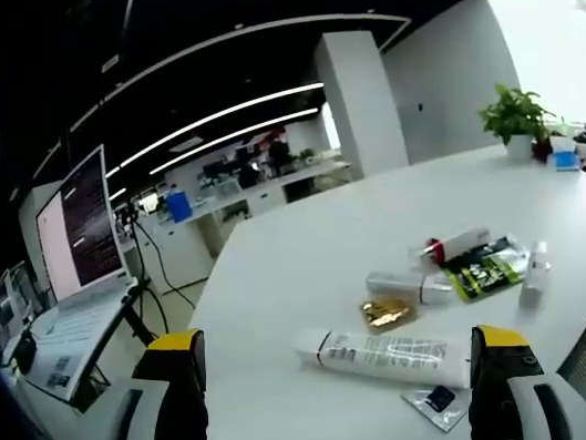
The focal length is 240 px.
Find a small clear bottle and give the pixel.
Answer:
(534, 276)

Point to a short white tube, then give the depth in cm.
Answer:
[410, 286], 26.0 cm

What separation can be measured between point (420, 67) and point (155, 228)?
4.038 m

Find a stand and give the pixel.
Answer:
(73, 341)

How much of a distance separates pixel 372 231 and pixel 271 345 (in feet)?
1.176

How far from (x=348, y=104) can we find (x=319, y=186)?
4.218 ft

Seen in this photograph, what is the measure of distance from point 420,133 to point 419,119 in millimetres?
222

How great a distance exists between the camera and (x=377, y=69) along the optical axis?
2.397m

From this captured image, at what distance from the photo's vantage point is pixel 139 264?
9.488 ft

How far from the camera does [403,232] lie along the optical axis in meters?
0.466

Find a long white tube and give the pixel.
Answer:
(386,356)

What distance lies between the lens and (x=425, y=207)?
0.549m

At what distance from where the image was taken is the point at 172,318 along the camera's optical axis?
1967mm

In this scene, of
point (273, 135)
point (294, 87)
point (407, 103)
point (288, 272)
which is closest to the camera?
point (288, 272)

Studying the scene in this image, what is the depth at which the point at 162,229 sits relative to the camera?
8.263ft

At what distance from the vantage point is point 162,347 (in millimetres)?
79

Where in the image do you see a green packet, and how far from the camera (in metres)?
[485,267], 0.244 metres

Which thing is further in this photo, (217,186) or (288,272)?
(217,186)

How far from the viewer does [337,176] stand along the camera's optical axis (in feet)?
10.816

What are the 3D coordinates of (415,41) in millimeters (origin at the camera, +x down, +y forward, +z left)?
(-2503, 2180, -1527)

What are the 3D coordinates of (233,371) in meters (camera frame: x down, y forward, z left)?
(0.195, 0.254, 0.087)

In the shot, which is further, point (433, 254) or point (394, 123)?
point (394, 123)

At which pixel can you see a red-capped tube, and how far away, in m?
(454, 245), 0.297 m
